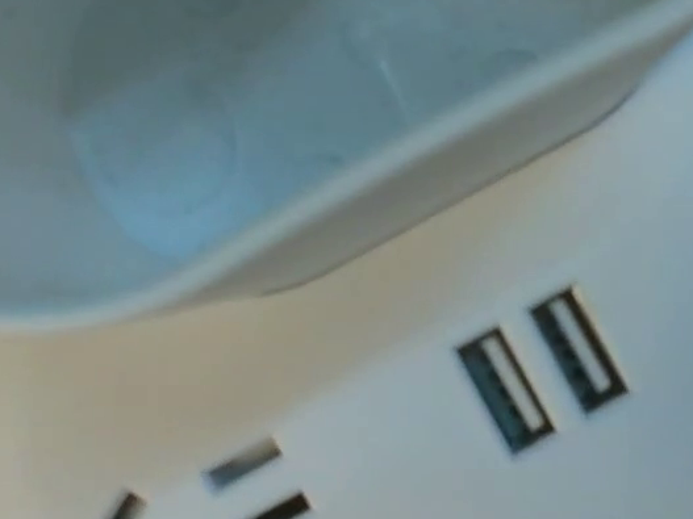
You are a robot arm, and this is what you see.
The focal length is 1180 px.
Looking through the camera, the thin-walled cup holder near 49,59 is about 12 centimeters away.
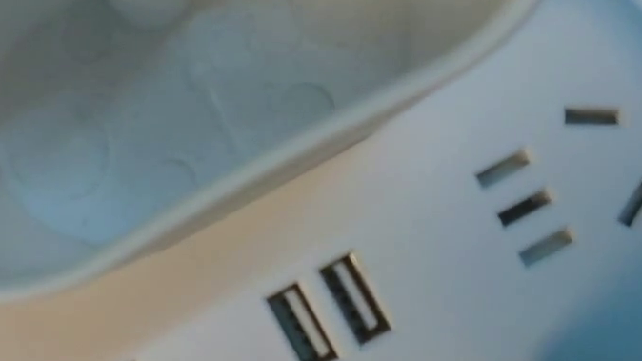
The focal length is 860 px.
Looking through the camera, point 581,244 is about 12 centimeters away.
